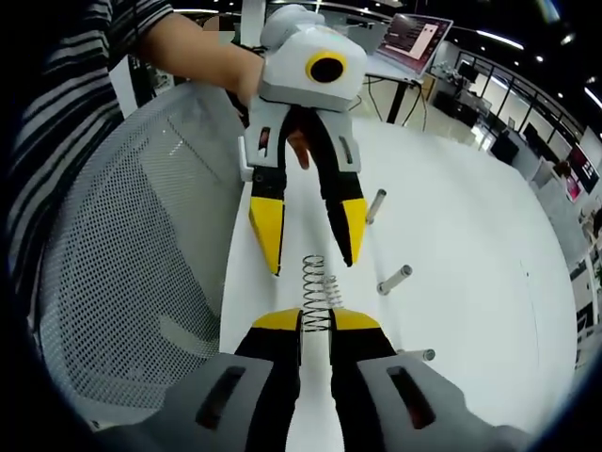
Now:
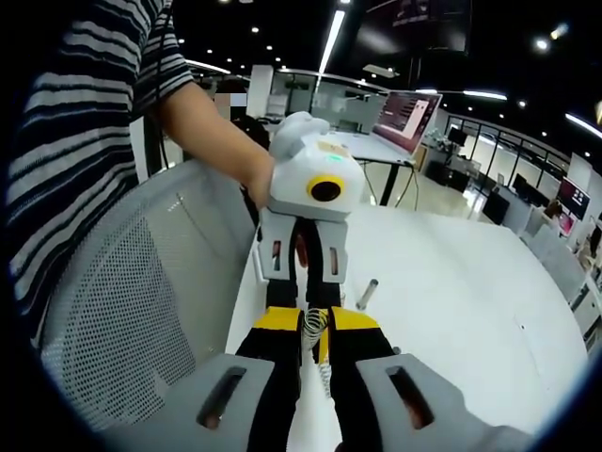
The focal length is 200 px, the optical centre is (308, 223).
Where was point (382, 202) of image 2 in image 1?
[389, 120]
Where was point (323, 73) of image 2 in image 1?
[321, 2]
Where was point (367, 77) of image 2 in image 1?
[370, 6]
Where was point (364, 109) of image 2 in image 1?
[368, 36]
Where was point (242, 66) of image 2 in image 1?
[230, 3]
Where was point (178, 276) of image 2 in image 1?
[175, 203]
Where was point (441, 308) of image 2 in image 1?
[451, 232]
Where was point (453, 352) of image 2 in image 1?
[463, 282]
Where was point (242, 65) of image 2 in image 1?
[230, 2]
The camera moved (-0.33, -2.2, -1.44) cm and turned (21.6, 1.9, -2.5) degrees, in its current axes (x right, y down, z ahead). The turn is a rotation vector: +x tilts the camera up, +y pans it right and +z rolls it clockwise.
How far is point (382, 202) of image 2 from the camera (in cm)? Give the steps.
Same point in image 1: (389, 120)
Lens distortion: too large to triangulate
Depth by eye ~ 85.5 cm
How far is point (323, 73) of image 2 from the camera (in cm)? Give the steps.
Same point in image 1: (321, 2)
Lens distortion: too large to triangulate
Depth by eye ~ 424.3 cm
